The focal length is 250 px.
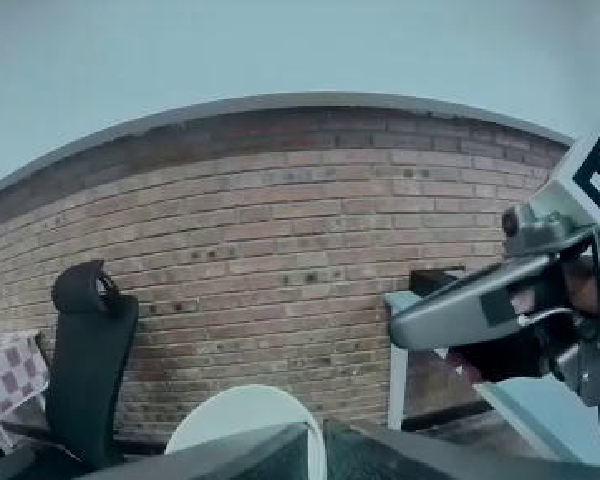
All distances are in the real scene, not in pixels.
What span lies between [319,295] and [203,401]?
27.23 inches

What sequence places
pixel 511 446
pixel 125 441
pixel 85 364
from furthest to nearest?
pixel 125 441 → pixel 511 446 → pixel 85 364

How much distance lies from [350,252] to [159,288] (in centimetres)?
72.3

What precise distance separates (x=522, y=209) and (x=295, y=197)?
0.77 m

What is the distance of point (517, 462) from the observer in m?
0.04

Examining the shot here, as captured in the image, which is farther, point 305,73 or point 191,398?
point 191,398

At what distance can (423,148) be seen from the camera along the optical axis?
0.89 metres

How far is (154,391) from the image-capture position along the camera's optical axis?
2.906 ft

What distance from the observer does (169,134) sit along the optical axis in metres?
0.85

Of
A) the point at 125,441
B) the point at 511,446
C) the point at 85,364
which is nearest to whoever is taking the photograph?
the point at 85,364

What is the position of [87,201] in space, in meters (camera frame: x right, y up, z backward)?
(-0.828, 0.191, -0.846)

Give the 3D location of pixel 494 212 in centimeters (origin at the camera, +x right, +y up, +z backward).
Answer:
(81.6, 15.3, -91.6)

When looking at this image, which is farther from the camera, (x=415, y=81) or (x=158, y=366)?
(x=158, y=366)

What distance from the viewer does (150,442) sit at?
89.5cm

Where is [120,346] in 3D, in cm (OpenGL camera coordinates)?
(-48.7, -26.0, -54.9)

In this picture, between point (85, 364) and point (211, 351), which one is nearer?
point (85, 364)

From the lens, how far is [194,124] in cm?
85.3

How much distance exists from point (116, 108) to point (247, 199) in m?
0.54

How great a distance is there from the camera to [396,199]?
89.5 centimetres

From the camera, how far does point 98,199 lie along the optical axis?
0.85 m

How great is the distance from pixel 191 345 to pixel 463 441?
1334 mm

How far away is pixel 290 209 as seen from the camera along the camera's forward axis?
88.1 centimetres

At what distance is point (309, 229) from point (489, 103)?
2.667ft
